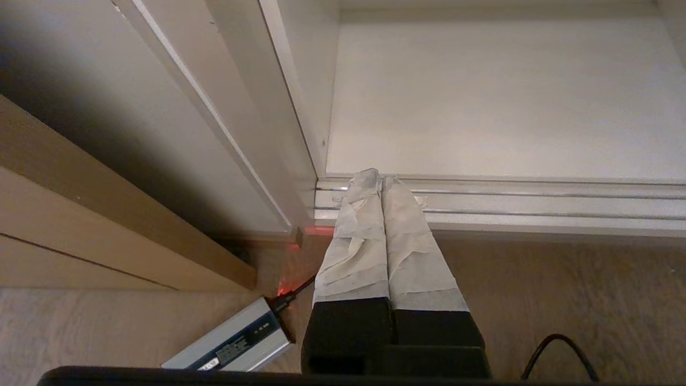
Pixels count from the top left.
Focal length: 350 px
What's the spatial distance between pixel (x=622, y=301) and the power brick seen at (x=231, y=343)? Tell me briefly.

Measured in 3D, the distance from pixel (x=622, y=301) to the power brick seen at (x=231, y=343) is 73.4 cm.

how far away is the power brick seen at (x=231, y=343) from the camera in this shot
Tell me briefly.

The range from the camera to the power brick seen at (x=231, y=343) is 61.8 cm.

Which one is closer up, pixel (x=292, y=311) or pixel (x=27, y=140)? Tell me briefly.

Measured from the camera, the closer of pixel (x=292, y=311) and pixel (x=27, y=140) is pixel (x=27, y=140).

